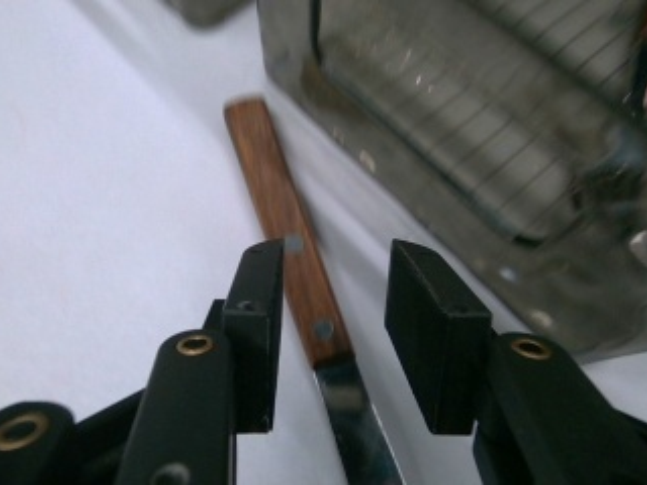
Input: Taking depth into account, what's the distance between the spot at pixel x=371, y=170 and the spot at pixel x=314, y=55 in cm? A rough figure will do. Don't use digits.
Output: four centimetres
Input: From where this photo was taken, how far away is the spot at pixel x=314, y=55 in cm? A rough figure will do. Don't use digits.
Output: thirteen centimetres
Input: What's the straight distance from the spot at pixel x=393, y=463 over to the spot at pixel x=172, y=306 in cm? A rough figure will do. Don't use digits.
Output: eight centimetres
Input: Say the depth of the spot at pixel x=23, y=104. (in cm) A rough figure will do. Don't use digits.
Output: seventeen centimetres
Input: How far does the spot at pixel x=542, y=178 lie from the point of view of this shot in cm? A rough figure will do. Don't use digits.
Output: fifteen centimetres
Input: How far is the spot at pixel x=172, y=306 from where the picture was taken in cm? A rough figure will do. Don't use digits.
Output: thirteen centimetres
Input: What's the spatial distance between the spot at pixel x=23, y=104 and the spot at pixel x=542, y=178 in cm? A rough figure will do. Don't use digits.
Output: twenty centimetres
